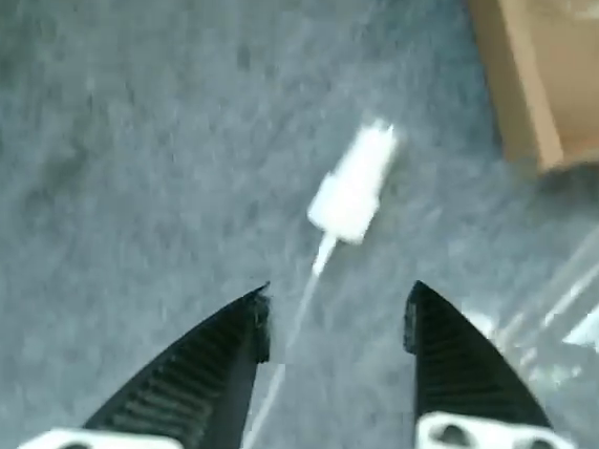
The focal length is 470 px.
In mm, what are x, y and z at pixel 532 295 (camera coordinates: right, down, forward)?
(88, 27, 183)

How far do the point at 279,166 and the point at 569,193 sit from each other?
4.19 inches

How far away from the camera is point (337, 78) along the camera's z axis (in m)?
0.178

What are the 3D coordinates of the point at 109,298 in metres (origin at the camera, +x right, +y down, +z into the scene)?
(-0.084, 0.033, 0.208)

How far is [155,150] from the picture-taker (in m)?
0.192

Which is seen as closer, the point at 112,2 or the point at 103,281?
the point at 112,2

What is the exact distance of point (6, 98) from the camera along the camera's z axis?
0.645ft

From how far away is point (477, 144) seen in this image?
176mm

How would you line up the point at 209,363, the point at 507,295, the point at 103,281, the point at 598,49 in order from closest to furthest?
the point at 209,363
the point at 598,49
the point at 507,295
the point at 103,281

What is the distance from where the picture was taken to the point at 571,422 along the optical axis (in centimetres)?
19.0

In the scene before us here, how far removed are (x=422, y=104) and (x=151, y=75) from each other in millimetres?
105

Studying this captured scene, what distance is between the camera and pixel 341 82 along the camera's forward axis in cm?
17.8

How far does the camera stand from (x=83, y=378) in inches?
8.57

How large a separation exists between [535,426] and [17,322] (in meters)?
0.219

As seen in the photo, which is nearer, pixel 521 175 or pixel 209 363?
pixel 209 363

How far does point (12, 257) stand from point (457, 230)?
7.57 inches

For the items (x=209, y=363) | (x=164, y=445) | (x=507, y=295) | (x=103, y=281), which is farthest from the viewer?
(x=103, y=281)

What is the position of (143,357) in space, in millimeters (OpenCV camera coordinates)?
(-70, 60, 211)

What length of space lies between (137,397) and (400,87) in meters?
0.137

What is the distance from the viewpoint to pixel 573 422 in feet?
0.624

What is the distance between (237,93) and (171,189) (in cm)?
4.7

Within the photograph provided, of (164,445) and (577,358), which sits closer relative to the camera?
(164,445)

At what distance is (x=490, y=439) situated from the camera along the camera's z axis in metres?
0.076
